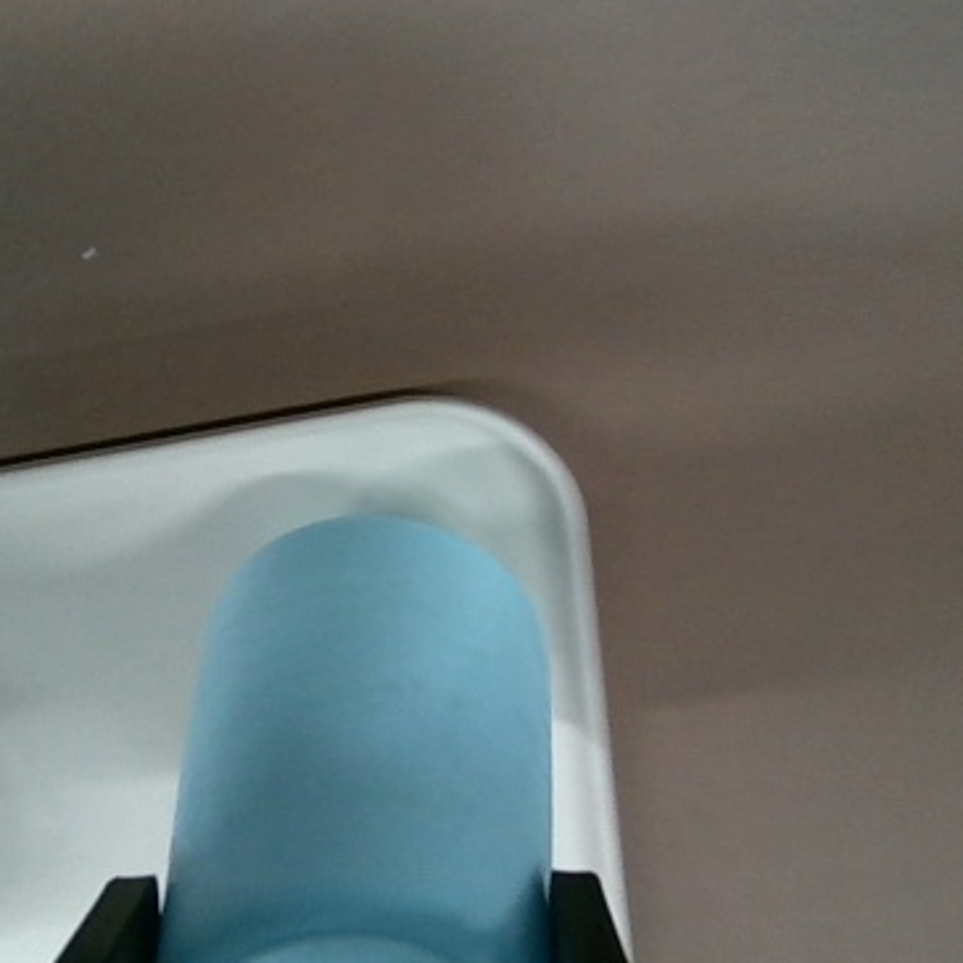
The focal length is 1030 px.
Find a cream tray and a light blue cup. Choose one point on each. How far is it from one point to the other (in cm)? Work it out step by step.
Cream tray: at (584, 655), depth ≈ 25.2 cm
Light blue cup: at (360, 827), depth ≈ 13.7 cm
Offset across the image ≈ 4.9 cm
Depth offset = 25.2 - 13.7 = 11.5 cm
Total distance = √(offset across the image² + depth offset²) = √(4.9² + 11.5²) = 12.5 cm
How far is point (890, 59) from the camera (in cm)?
19.4
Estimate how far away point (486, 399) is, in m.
0.225
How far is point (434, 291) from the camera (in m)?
0.214
